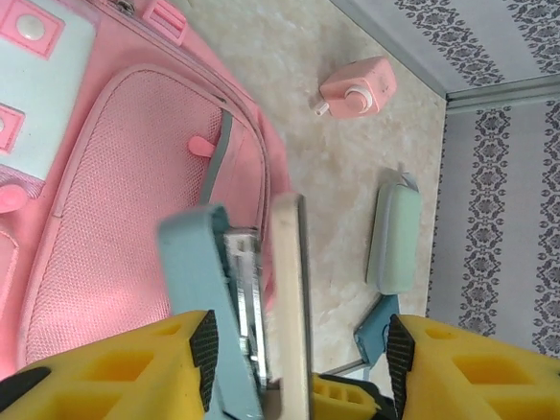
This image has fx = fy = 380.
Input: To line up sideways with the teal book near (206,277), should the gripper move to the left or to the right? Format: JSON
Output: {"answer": "left"}
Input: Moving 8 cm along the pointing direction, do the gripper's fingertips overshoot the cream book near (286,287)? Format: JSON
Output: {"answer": true}
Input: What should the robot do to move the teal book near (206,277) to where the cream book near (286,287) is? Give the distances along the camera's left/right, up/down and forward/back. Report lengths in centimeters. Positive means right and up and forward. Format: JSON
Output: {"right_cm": 3.7, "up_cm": -0.2, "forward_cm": -1.0}
